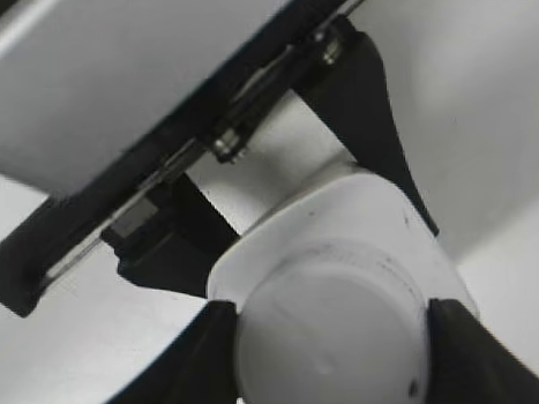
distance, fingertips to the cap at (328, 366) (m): 0.019
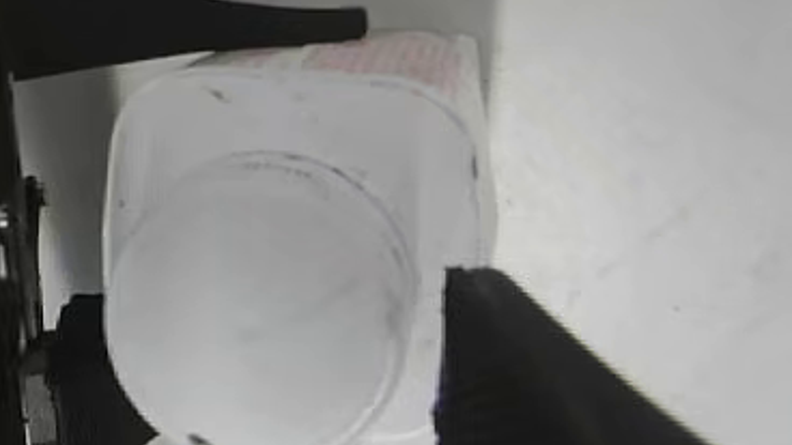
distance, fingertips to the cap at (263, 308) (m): 0.006
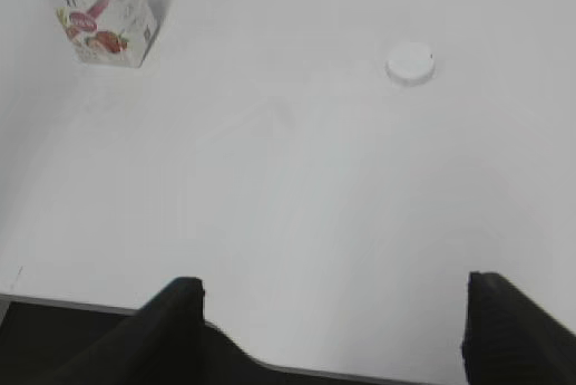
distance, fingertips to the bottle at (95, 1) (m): 0.382
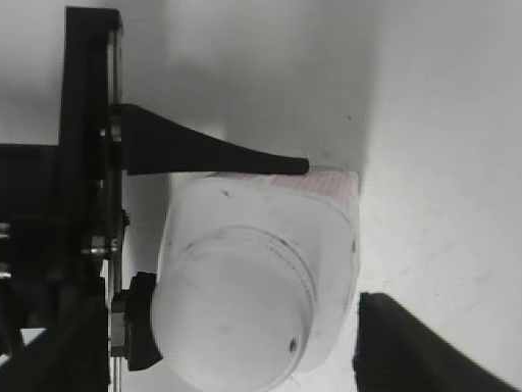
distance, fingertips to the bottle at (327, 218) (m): 0.039
